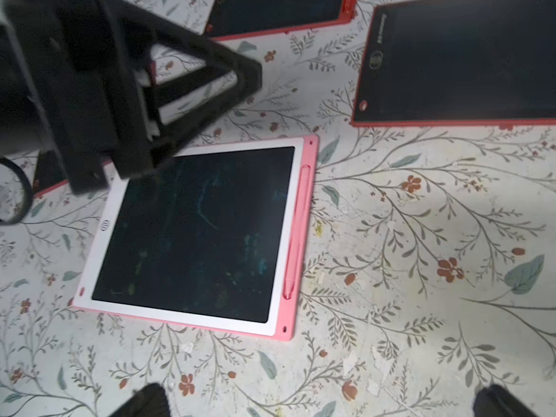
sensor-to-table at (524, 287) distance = 20 cm
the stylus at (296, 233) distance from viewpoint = 30 cm
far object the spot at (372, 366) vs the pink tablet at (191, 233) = the pink tablet at (191, 233)
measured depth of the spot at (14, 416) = 38 cm
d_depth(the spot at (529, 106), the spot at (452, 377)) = 4 cm
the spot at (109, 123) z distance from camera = 15 cm
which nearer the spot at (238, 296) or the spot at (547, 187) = the spot at (547, 187)
